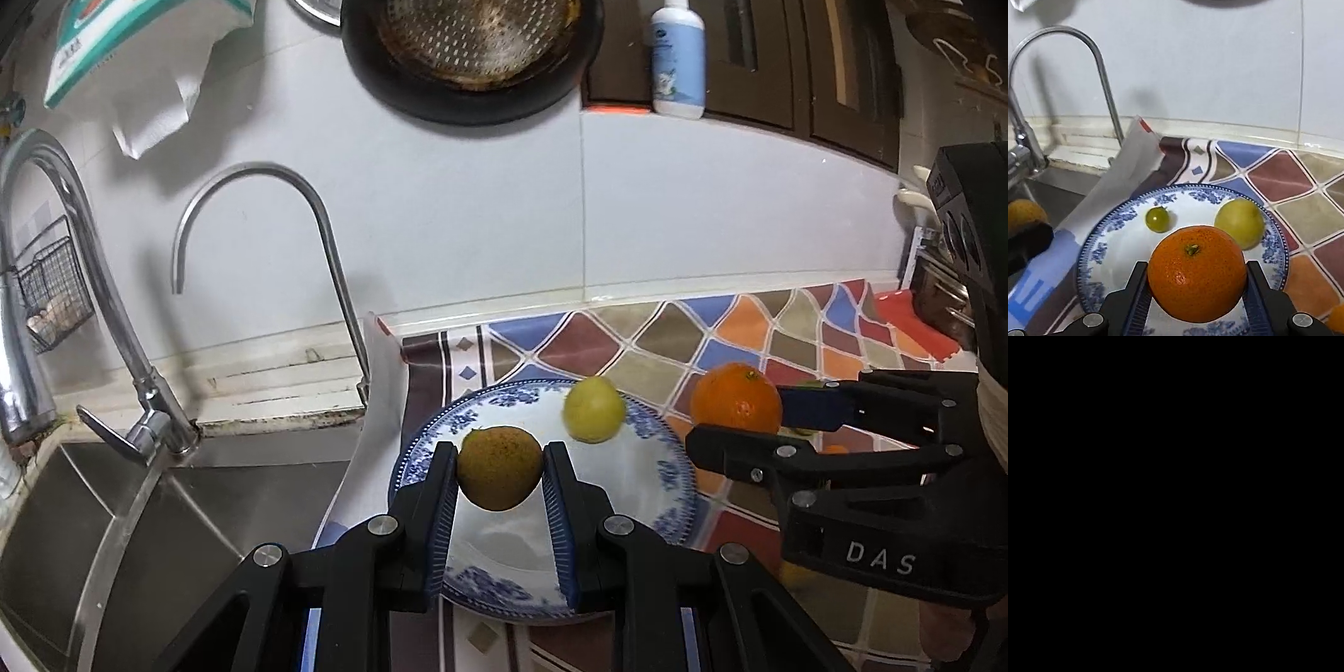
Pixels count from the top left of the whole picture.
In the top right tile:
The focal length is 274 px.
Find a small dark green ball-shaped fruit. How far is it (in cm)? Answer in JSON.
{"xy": [1157, 219], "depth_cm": 30.0}
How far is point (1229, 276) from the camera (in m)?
0.098
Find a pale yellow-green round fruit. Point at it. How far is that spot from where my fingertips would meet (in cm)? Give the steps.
Where the fingertips would meet: pixel (1199, 270), depth ≈ 12.9 cm
Pale yellow-green round fruit: pixel (1239, 222), depth ≈ 25.7 cm
Ahead = object depth - fingertip depth = 25.7 - 12.9 = 12.8 cm
Right of the fingertips ≈ 3.9 cm
Down from the fingertips ≈ -1.0 cm
Distance = √(ahead² + right² + down²) = √(12.8² + 3.9² + (-1.0)²) = 13.4 cm
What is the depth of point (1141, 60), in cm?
36.9
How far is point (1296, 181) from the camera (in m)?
0.344
